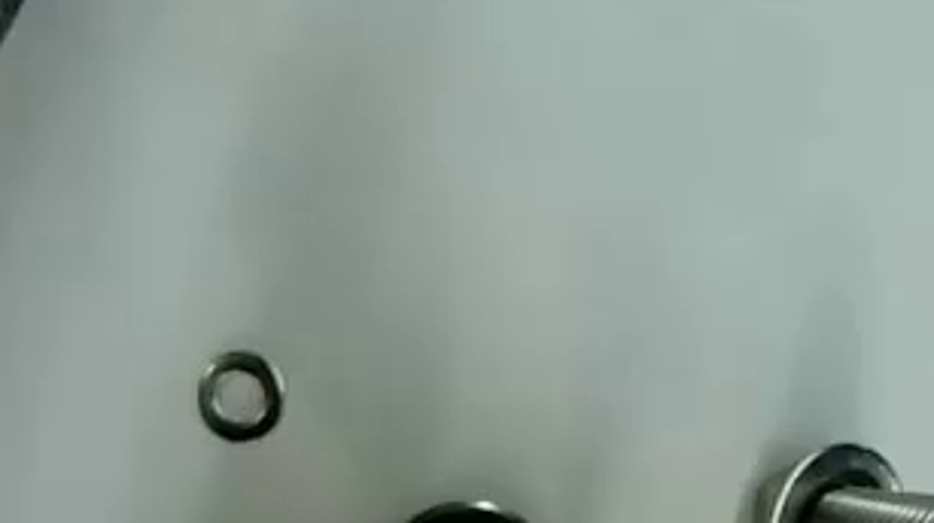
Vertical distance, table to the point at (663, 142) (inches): 0.0
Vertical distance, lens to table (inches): 5.2
